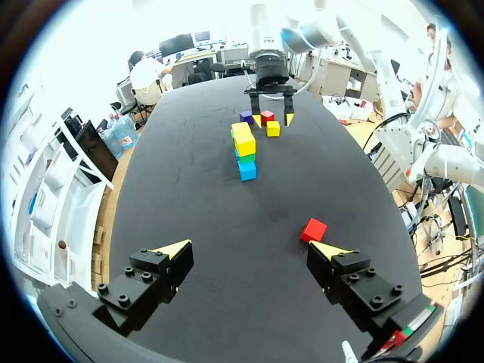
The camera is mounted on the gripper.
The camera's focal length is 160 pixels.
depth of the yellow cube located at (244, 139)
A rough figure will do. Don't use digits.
Twenty-six centimetres
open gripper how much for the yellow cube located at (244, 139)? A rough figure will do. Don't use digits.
Three centimetres
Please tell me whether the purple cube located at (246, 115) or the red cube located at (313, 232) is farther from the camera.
The purple cube
